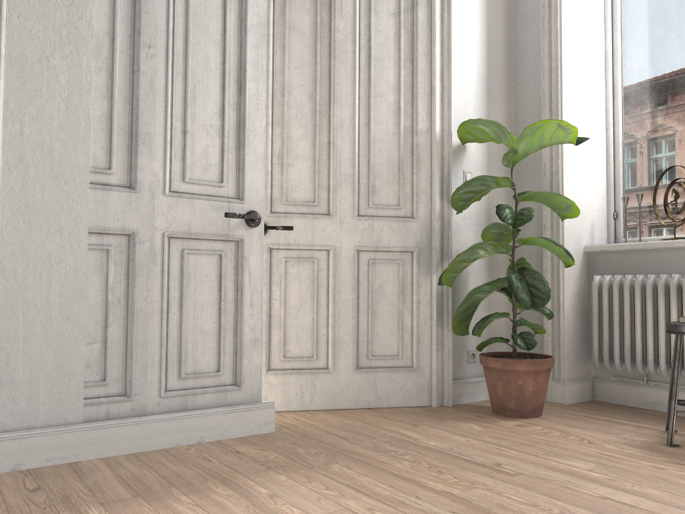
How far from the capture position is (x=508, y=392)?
3078 millimetres

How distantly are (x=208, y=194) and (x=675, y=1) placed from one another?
301 cm

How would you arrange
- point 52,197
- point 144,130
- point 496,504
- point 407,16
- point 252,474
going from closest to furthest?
point 496,504 → point 252,474 → point 52,197 → point 144,130 → point 407,16

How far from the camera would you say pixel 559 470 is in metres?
2.19

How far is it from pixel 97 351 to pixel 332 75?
1.94 metres

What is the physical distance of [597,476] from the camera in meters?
2.12

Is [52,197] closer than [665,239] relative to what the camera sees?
Yes

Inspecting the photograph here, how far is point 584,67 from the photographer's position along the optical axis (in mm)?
3712

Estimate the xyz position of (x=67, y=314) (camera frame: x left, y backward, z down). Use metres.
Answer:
(1.06, -2.28, 0.20)

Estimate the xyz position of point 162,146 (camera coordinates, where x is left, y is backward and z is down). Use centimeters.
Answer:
(77, -253, -49)

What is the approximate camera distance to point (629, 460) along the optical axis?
2318 millimetres

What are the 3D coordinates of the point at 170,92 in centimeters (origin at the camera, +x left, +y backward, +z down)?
(75, -258, -74)

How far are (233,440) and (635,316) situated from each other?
7.34ft

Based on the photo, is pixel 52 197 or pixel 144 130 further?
pixel 144 130

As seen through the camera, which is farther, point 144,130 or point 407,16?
point 407,16

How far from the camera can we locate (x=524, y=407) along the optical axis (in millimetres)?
3063

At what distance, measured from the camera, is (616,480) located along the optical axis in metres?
2.08

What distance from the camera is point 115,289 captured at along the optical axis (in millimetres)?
2422

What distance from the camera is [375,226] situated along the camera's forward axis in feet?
11.0

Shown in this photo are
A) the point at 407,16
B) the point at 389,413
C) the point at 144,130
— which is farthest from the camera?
the point at 407,16

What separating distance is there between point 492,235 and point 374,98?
3.43 ft

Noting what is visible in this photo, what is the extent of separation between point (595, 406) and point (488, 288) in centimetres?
95

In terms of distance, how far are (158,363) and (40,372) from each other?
449 millimetres
